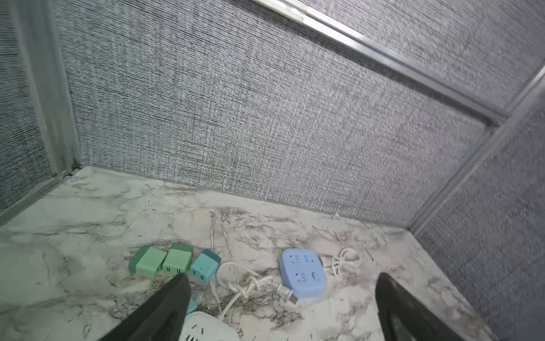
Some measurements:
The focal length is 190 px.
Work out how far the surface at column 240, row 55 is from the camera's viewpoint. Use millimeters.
about 443 millimeters
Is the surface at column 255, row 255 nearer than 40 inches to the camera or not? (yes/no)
yes
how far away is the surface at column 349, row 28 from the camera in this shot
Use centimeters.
about 41.2 centimeters
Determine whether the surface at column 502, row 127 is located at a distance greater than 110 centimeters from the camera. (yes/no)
no
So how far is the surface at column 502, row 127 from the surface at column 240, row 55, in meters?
about 0.821 meters
